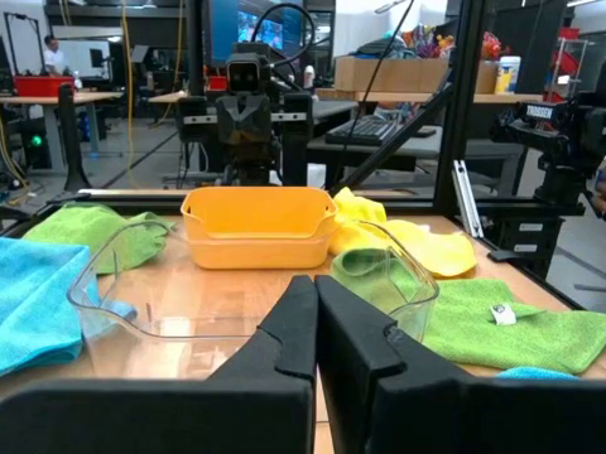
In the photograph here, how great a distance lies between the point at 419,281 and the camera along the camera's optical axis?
0.334m

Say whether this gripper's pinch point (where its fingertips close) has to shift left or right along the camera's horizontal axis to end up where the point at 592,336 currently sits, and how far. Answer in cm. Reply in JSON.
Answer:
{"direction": "right", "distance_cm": 28.1}

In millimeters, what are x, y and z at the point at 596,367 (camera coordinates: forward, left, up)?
(393, -271, -131)

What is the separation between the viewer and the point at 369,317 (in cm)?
8.1

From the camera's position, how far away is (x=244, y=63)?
0.564 metres

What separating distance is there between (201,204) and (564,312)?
1.588 ft

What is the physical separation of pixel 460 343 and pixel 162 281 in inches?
13.60

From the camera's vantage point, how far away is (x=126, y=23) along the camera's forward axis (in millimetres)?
4746

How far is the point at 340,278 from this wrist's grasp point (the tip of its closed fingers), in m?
0.349

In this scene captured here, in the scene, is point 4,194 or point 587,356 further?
point 4,194

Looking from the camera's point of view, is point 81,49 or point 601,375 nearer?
point 601,375

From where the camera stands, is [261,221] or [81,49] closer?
[261,221]

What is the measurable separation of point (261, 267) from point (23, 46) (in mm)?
5356

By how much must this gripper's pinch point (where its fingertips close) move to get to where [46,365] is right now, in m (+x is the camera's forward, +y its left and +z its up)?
(0.235, 0.231, -0.103)

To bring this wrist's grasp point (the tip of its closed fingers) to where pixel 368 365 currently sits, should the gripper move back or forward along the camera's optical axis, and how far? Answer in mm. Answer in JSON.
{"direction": "back", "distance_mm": 47}

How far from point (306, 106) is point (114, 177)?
3778 millimetres

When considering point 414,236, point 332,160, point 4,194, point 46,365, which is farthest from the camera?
point 4,194

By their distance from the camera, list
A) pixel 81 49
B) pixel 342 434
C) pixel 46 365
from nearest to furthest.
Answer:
pixel 342 434 → pixel 46 365 → pixel 81 49

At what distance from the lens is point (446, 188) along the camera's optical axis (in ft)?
2.563

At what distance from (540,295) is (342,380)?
1.707ft

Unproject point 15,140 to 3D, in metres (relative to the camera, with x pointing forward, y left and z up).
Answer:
(4.087, 3.029, 0.914)

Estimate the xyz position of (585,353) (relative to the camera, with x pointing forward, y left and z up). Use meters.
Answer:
(0.401, -0.266, -0.120)

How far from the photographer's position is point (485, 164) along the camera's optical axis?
2.986 m

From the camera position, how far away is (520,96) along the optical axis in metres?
2.466

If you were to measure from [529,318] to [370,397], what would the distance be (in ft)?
1.493

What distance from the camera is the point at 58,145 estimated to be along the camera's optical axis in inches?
164.98

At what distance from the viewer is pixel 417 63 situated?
229.2 centimetres
